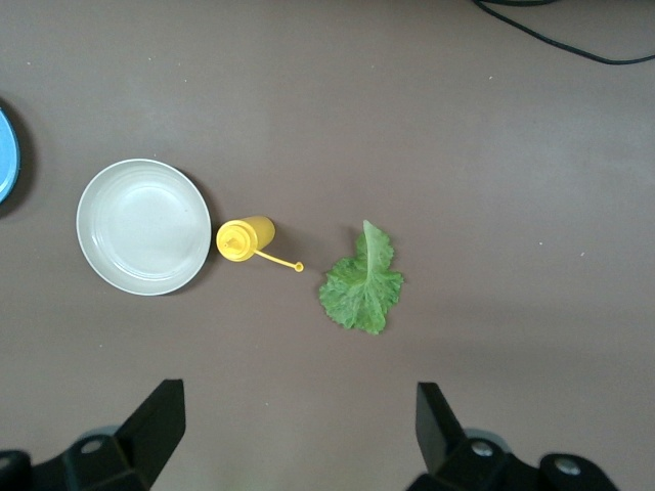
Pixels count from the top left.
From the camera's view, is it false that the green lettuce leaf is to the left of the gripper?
Yes.
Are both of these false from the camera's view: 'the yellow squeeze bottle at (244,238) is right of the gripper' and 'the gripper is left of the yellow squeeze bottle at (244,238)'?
Yes.
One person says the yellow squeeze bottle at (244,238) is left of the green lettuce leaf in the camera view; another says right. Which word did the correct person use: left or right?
Left.
